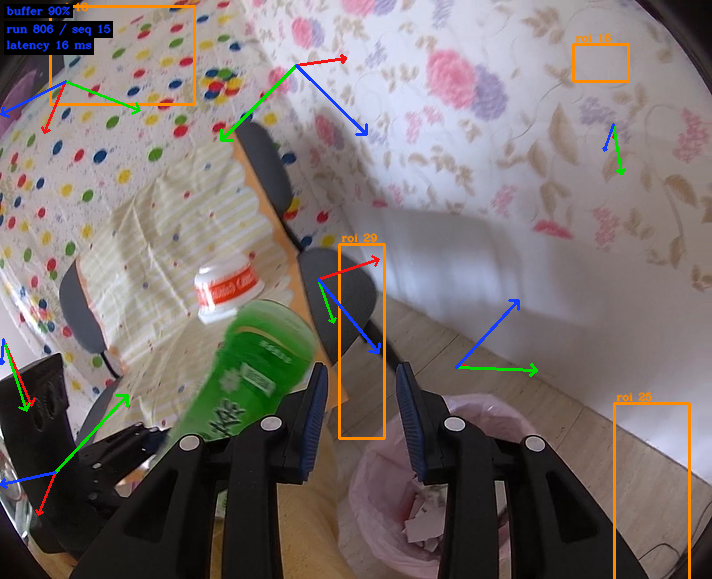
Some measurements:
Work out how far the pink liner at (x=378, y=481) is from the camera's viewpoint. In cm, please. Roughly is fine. 35 cm
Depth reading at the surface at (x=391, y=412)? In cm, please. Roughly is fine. 71 cm
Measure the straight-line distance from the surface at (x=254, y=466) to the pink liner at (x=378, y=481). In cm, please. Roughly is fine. 38 cm
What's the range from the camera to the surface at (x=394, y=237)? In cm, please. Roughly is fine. 81 cm
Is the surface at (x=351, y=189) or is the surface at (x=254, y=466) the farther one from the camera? The surface at (x=351, y=189)
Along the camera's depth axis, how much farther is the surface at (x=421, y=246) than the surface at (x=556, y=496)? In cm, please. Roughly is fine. 67 cm
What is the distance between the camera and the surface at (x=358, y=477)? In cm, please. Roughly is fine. 33 cm
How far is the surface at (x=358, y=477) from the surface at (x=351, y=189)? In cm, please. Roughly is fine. 78 cm
